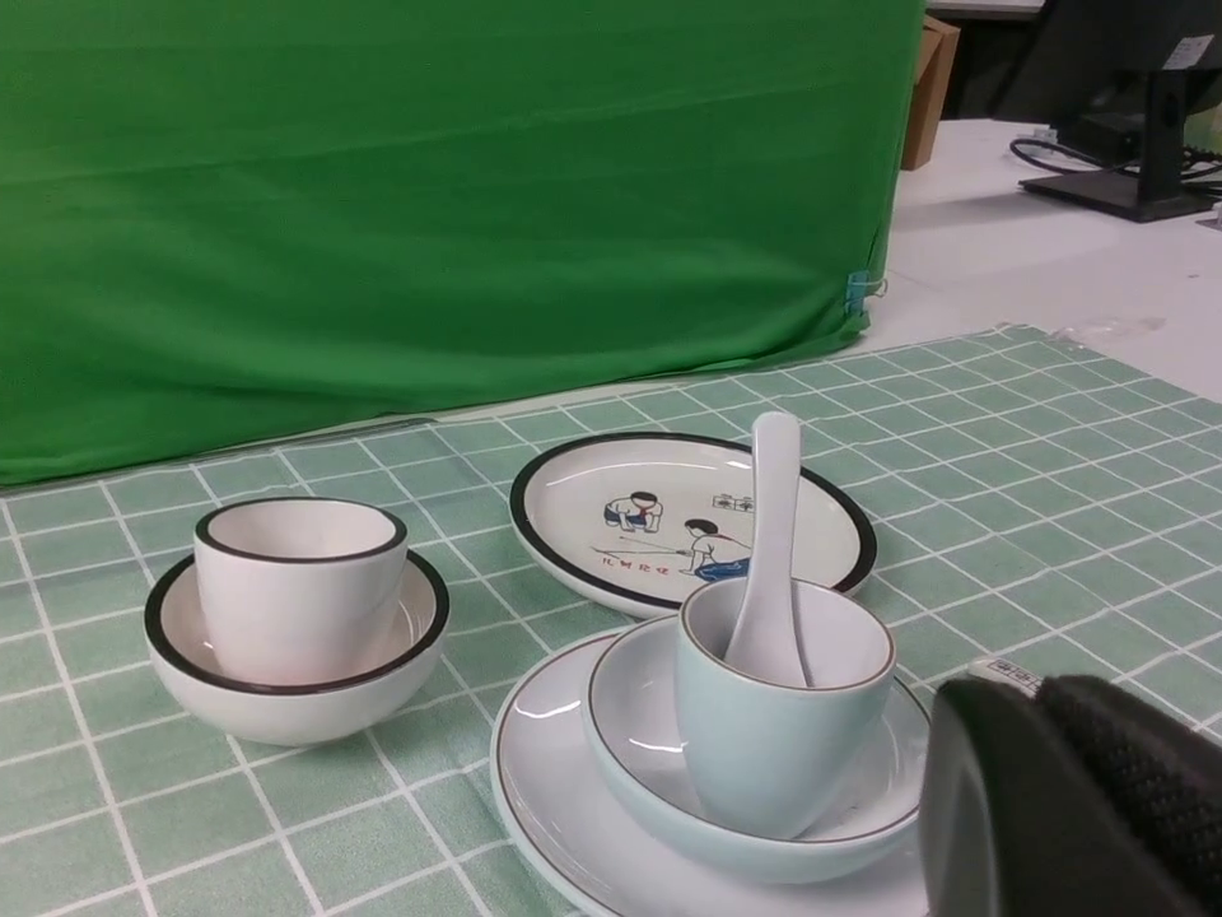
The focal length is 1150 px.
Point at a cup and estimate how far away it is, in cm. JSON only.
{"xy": [773, 736], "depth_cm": 37.1}
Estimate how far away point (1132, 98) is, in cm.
141.4
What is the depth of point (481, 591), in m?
0.556
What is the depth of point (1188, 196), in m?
1.448
